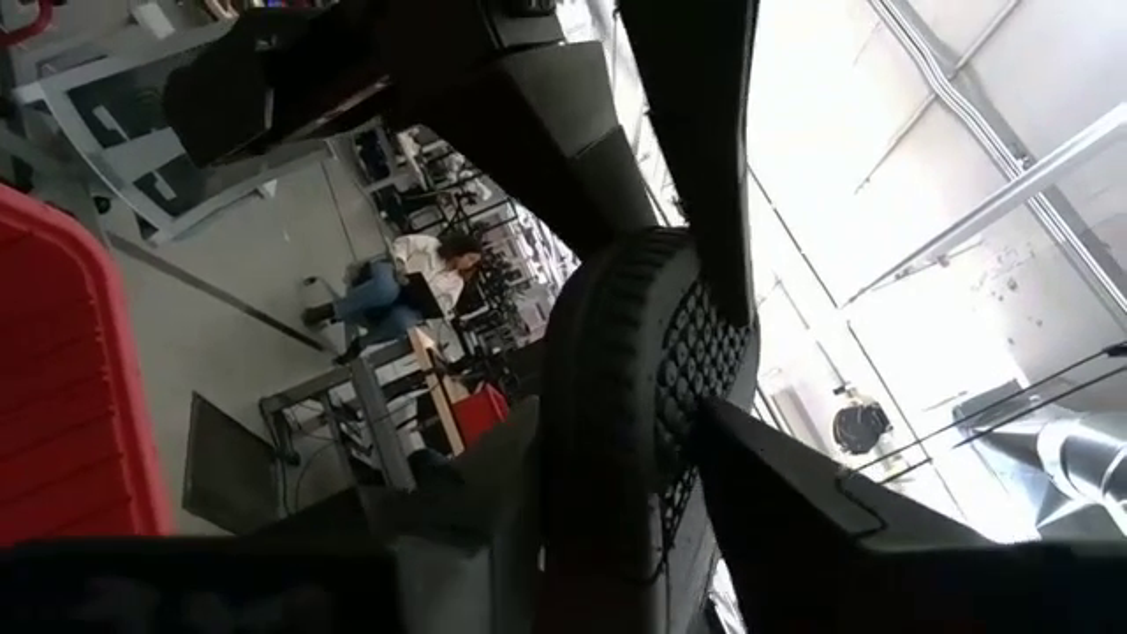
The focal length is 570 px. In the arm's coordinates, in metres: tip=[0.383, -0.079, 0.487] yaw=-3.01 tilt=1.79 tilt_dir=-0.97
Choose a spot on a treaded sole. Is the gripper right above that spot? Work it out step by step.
Treaded sole: pixel (678, 344)
Spot straight below the gripper: (620, 416)
Error right in the image ≈ -0.007 m (measured parallel to the ground, though from here the point appears right of the landing spot)
Error up in the image ≈ -0.011 m (measured parallel to the ground, though from here the point appears above the landing spot)
Image right, in the arm's axes = (cos(yaw), sin(yaw)) = (cos(-3.01), sin(-3.01)) = (-0.991, -0.131)
Image up, in the arm's axes = (-sin(yaw), cos(yaw)) = (0.131, -0.991)
Move = error right · image right + error up · image up = -0.007 · (-0.991, -0.131) + (-0.011) · (0.131, -0.991) = (0.005, 0.012) m
Target = tip + move = (0.383, -0.079) + (0.005, 0.012) = (0.388, -0.067) m
Length of the move = √(0.005² + 0.012²) = 0.013 m
Lined up (within 0.02 m)? 0.013 < 0.02, so yes
